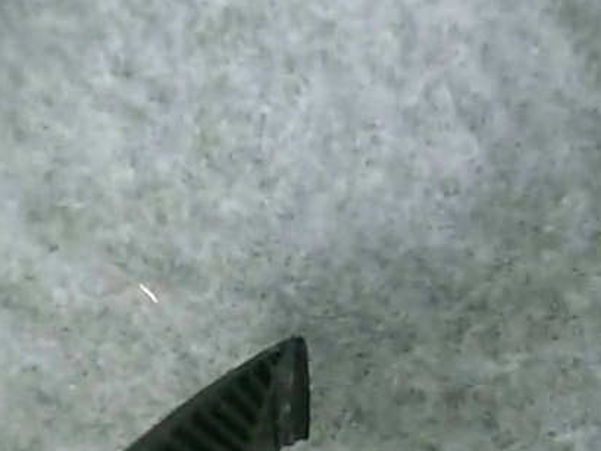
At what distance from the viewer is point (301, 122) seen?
12.4 centimetres

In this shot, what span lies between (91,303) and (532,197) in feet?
0.284

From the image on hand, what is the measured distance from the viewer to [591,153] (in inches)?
5.07

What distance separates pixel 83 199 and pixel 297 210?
0.125ft

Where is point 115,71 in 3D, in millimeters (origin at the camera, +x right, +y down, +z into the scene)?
(-32, -27, 122)

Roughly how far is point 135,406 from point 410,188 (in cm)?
6.6

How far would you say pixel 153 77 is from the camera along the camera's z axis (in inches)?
4.81

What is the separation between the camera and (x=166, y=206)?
0.408 ft

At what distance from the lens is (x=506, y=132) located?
0.127 meters

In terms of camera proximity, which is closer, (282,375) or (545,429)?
(282,375)

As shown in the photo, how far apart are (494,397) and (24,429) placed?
3.56 inches

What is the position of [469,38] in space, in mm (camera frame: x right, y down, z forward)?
(32, -35, 125)

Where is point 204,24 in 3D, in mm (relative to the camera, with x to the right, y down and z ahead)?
(-17, -36, 122)

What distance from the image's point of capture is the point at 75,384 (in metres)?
0.126

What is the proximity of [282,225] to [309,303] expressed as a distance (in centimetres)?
1.6

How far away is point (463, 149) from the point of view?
127mm

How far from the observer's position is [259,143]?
0.124m

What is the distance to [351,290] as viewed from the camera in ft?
0.420
